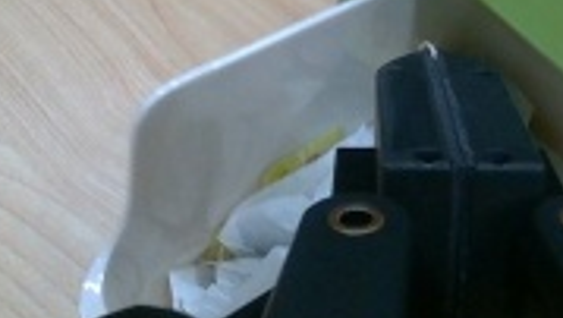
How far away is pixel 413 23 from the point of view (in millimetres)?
186

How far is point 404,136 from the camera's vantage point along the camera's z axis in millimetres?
88

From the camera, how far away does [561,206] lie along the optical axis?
75 millimetres

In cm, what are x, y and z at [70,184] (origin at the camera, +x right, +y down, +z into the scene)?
(-7.4, 0.8, 25.6)

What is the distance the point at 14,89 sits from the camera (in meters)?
0.274

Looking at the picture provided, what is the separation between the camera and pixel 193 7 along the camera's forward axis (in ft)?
1.042

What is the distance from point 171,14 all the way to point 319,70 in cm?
15.5

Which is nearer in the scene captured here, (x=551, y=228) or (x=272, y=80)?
(x=551, y=228)

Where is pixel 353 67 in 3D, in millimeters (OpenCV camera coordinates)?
(20, -25, 186)

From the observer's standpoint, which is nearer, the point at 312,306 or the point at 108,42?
the point at 312,306

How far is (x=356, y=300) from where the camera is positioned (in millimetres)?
63

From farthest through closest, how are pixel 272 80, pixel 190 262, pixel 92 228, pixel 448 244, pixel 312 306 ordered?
pixel 92 228 > pixel 190 262 > pixel 272 80 > pixel 448 244 > pixel 312 306

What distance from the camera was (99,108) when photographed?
0.276m

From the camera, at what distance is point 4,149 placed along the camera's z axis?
0.259 metres

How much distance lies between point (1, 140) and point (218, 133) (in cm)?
12.5

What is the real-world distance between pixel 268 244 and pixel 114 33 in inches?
5.74

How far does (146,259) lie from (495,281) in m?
0.126

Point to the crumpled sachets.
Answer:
[287,215]
